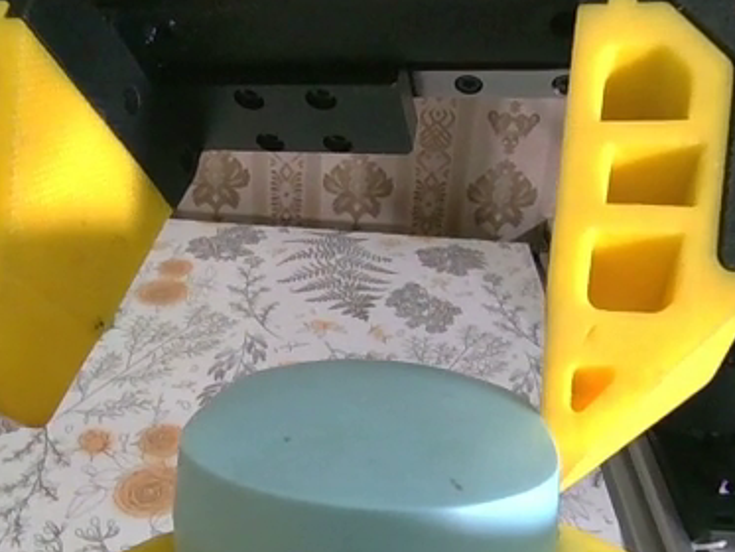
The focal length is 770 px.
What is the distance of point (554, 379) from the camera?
0.315 feet

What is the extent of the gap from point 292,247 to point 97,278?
0.538 m

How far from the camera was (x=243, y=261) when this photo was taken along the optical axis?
652mm

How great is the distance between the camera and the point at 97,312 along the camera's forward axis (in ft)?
0.470

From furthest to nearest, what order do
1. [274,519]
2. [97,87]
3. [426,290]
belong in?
[426,290]
[97,87]
[274,519]

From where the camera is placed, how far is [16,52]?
121mm

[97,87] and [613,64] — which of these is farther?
[97,87]

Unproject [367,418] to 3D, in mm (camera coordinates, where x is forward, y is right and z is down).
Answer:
(81, 0, 15)

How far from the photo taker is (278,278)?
2.059 ft

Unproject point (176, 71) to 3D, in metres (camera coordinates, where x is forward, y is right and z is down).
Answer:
(0.164, -0.041, -0.043)

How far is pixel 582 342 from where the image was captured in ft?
0.313

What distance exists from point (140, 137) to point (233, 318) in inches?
16.64

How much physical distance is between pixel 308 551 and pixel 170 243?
25.10 inches

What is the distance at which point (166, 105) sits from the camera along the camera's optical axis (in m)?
0.166

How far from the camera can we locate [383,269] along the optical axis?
0.652 m

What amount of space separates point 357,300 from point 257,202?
0.697 ft

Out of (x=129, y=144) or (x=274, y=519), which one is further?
(x=129, y=144)

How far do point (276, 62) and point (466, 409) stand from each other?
9.5 cm

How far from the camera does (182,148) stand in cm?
17.5

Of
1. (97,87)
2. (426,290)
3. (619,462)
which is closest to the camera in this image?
(97,87)

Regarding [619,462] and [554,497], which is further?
[619,462]

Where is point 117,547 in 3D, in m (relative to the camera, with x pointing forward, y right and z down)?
(0.378, -0.125, 0.136)

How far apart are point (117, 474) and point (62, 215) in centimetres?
32.6
